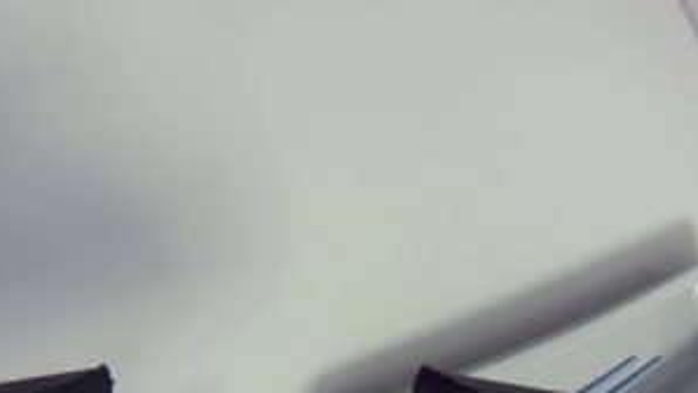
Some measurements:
From where this photo was taken, how far away is pixel column 282, row 361 (cm)? Format: JSON Answer: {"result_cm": 21.4}
Can you tell if pixel column 404, row 26 is closer to the camera than pixel column 298, row 309? Format: JSON Answer: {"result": false}
distance pixel column 404, row 26 and pixel column 298, row 309
Use cm. Format: JSON Answer: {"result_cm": 17.9}
